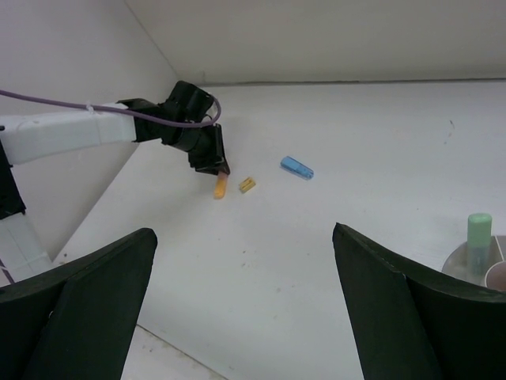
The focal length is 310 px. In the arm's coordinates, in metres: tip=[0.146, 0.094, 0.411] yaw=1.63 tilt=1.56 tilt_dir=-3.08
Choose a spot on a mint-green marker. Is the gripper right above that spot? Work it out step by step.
Mint-green marker: at (478, 222)
Going straight down, the gripper lands at: (356, 372)
Offset right in the image ≈ 0.180 m
Offset up in the image ≈ 0.117 m
Image right, in the arm's axes = (cos(yaw), sin(yaw)) = (cos(1.63), sin(1.63)) = (-0.059, 0.998)
Image up, in the arm's axes = (-sin(yaw), cos(yaw)) = (-0.998, -0.059)
Move = offset right × image right + offset up × image up = 0.180 × (-0.059, 0.998) + 0.117 × (-0.998, -0.059) = (-0.127, 0.173) m
Goal = tip + move = (0.146, 0.094) + (-0.127, 0.173) = (0.019, 0.267) m
Distance to move = √((-0.127)² + 0.173²) = 0.215 m
Lined up (within 0.02 m)? 0.215 ≥ 0.02, so no
